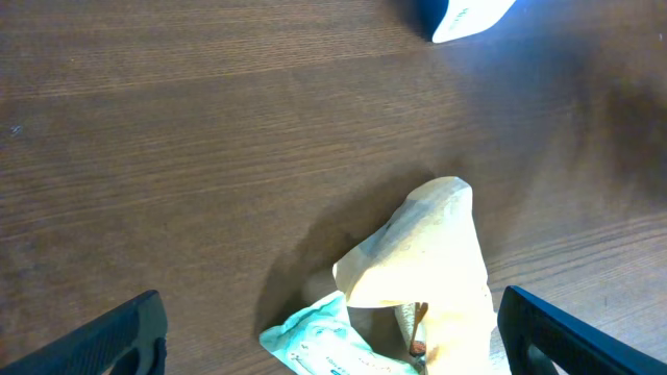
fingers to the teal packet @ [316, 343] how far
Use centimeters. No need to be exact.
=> 19
